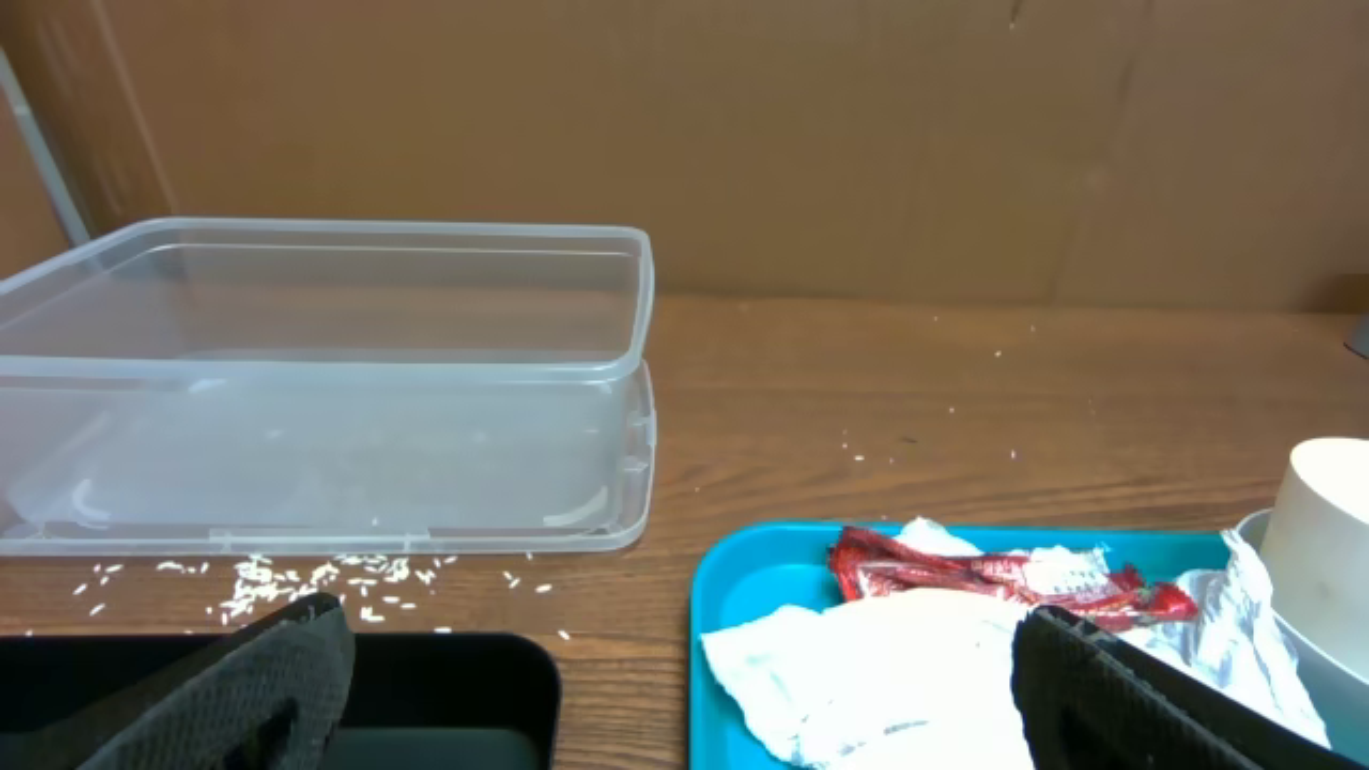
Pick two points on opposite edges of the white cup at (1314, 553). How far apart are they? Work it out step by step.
Physical size ≈ 7.9 cm
Edges: (1314, 439), (1314, 642)
Size in the image = 642 - 439 = 203 px
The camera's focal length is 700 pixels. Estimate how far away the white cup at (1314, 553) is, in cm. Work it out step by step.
Distance from the camera = focal length · physical size / size in the image = 700 · 7.9 / 203 = 27.2 cm
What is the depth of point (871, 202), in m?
0.566
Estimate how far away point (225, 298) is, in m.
0.444
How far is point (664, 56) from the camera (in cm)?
50.5
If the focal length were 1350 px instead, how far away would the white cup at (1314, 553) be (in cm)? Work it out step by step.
Distance from the camera = focal length · physical size / size in the image = 1350 · 7.9 / 203 = 52.5 cm
